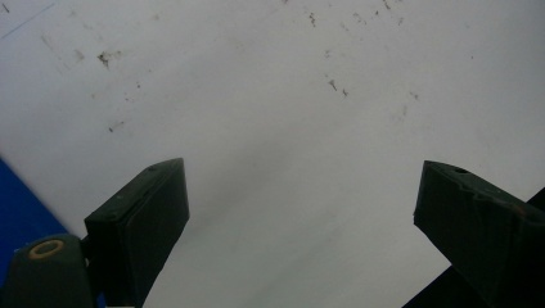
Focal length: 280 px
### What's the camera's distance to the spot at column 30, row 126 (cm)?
16.3 centimeters or so.

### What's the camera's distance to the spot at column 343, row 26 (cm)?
18.6 centimeters or so.

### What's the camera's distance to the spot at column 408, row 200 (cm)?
20.0 centimeters or so.

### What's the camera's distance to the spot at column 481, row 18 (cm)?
20.0 centimeters or so.

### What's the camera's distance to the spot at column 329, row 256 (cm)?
19.4 centimeters or so.

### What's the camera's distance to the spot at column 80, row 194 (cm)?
16.9 centimeters or so.

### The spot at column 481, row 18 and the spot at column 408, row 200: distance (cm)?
It's about 14.2 centimeters.

